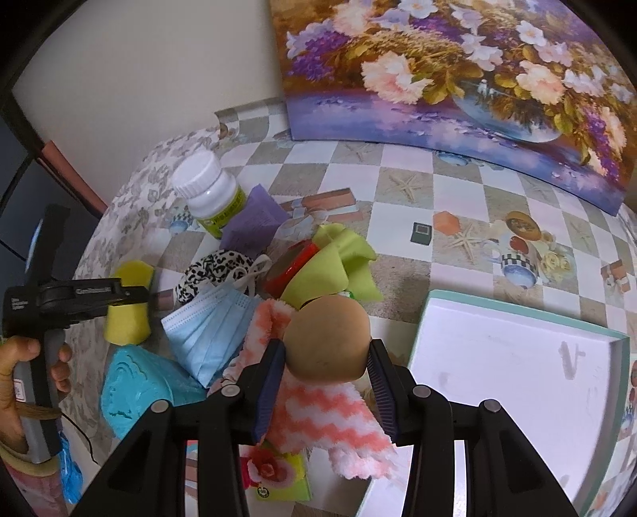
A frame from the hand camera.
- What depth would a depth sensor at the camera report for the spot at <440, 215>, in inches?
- 9.1 in
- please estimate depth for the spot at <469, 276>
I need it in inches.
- 7.9 in
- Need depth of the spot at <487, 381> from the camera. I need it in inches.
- 6.2 in
